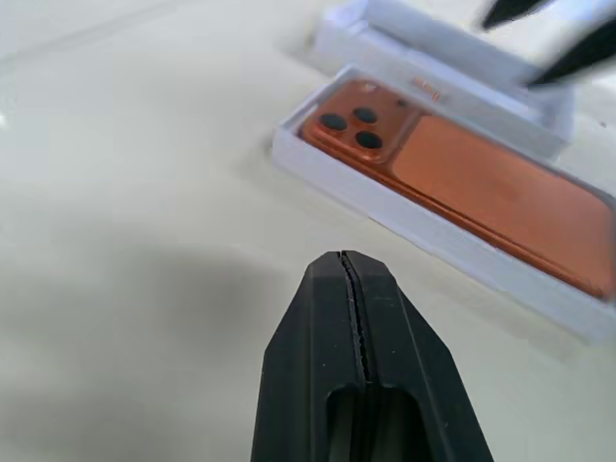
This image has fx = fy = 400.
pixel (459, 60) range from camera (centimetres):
30
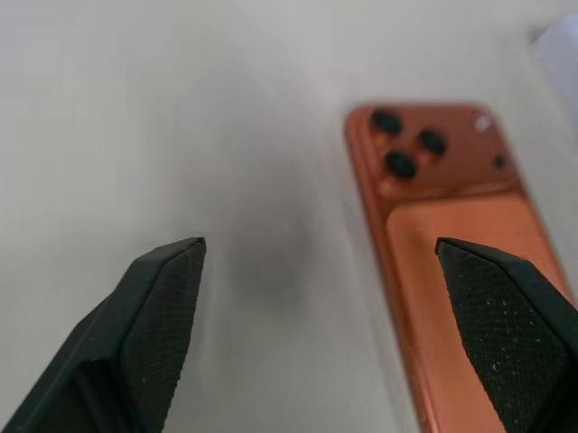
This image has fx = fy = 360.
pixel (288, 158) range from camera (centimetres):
14
